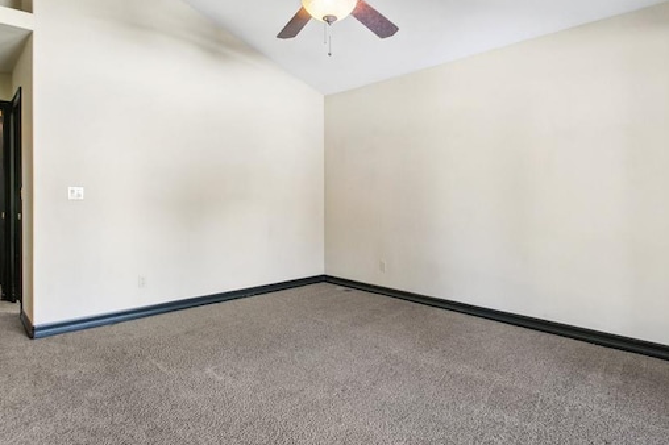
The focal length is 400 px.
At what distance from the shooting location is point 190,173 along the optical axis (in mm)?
4114

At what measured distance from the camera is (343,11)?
86.9 inches

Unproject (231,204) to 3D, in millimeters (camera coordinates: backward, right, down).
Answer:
(-4448, -1139, -203)

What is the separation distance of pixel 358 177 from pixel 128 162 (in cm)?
251

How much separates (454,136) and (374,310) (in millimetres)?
1926

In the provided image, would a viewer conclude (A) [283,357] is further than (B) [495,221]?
No

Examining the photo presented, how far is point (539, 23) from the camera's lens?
3.11 m

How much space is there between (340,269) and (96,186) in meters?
2.90

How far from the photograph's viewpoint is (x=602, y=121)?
2962 mm

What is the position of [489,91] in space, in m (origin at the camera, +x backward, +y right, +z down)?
(-3.63, 1.45, -1.23)

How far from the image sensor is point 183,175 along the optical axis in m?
4.07

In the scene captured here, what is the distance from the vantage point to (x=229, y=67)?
4355 millimetres

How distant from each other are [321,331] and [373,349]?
58 centimetres

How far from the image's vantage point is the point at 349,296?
4.58 metres

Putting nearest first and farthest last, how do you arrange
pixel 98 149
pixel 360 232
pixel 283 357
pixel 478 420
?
1. pixel 478 420
2. pixel 283 357
3. pixel 98 149
4. pixel 360 232

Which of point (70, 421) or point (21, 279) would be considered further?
point (21, 279)

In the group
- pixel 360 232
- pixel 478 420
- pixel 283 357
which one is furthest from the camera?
pixel 360 232

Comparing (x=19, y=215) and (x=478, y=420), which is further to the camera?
(x=19, y=215)

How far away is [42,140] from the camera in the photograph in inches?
128

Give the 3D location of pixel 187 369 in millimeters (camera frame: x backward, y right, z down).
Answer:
(-2675, -954, 955)

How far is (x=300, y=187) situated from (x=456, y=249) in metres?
2.14

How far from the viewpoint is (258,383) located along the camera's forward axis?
2.46 m

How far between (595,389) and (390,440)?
136 centimetres
